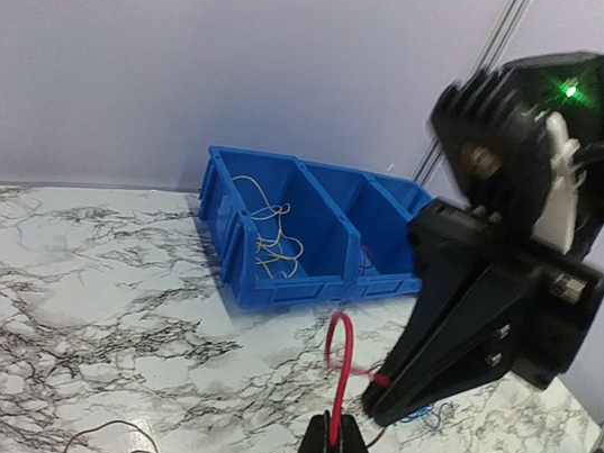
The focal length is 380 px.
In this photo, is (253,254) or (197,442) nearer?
(197,442)

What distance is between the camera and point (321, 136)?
73.3 centimetres

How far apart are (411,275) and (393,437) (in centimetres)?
26.5

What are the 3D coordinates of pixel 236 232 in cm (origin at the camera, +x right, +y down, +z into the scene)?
(-7.6, 0.6, 43.6)

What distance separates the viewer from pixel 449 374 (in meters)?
0.148

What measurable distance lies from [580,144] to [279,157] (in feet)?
1.594

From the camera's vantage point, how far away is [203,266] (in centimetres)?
50.7

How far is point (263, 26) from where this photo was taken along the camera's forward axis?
540 millimetres

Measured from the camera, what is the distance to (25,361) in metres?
0.291

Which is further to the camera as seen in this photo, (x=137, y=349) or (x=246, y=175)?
(x=246, y=175)

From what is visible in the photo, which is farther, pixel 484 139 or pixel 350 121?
pixel 350 121

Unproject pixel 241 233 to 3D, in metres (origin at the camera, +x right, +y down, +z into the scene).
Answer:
(-0.070, 0.008, 0.434)

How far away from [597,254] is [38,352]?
0.882 metres

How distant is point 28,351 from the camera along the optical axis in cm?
30.1

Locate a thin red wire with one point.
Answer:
[345,344]

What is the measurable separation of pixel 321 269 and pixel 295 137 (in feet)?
0.947

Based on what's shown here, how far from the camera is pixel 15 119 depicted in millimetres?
444

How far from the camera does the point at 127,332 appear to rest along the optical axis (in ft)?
1.228
